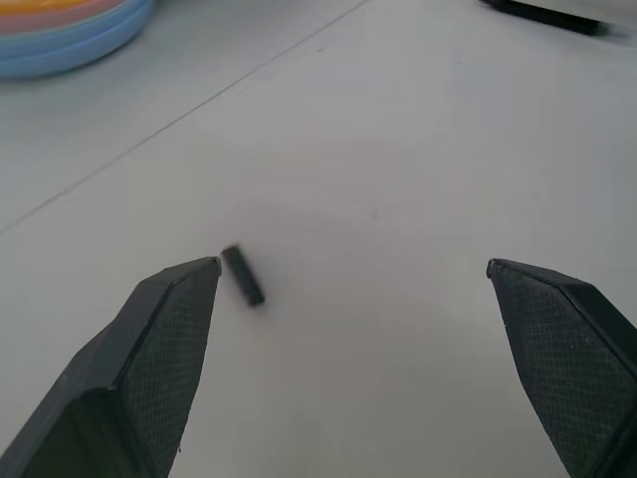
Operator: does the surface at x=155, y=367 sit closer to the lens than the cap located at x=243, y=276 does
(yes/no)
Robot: Yes.
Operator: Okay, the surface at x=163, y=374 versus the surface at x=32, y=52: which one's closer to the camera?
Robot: surface at x=163, y=374
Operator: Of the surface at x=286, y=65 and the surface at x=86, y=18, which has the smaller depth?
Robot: surface at x=86, y=18
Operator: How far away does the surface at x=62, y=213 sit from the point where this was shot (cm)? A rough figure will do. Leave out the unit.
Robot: 23
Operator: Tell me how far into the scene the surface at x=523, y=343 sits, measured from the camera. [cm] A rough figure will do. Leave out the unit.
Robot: 9
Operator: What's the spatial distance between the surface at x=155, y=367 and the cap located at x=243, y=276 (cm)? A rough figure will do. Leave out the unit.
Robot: 12
